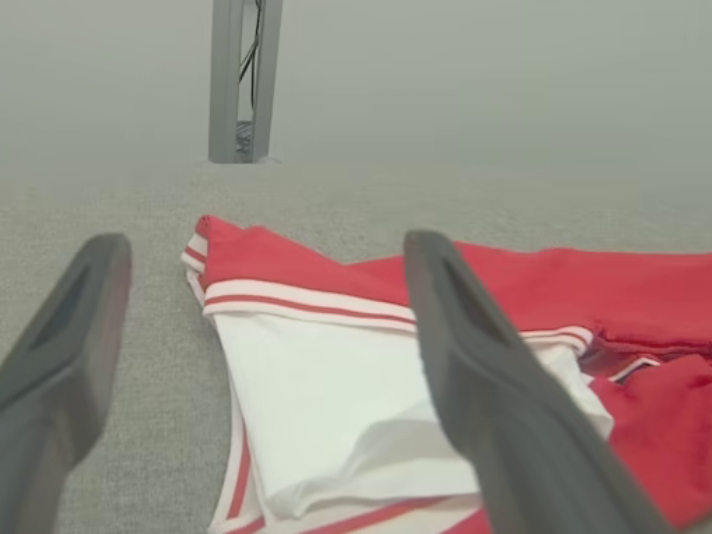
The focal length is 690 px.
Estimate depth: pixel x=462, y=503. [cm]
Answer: Roughly 23.8 centimetres.
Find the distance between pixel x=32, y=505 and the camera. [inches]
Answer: Roughly 2.7 inches.
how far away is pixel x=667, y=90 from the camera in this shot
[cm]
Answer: Roughly 89.0 centimetres.
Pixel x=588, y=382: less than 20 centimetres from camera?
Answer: No.
